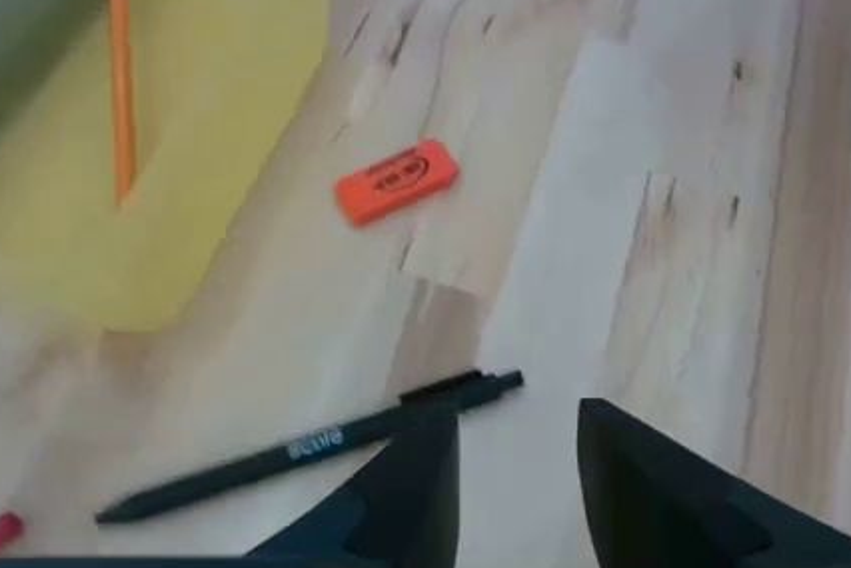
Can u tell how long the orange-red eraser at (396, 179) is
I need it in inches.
2.0 in, roughly.
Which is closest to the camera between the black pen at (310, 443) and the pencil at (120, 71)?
Looks like the black pen.
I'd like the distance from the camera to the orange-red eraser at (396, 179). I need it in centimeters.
Its depth is about 26.0 cm.
